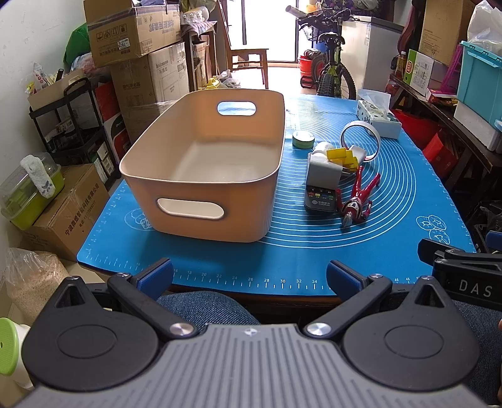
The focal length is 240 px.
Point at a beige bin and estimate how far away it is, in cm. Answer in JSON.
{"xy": [201, 172], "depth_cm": 41.7}
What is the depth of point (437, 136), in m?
0.757
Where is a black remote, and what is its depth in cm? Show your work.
Pixel: (317, 199)
Edge pixels: (304, 197), (335, 200)
Span in the image = sqrt((335 - 304)**2 + (200 - 197)**2) = 31 px
Physical span ~ 4.7 cm
Depth = focal length * physical span / span in the image = 240 * 4.7 / 31 = 36.4 cm
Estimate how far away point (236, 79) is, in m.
1.759
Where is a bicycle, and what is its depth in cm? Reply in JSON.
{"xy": [332, 78], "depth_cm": 81.1}
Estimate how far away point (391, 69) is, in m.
1.168
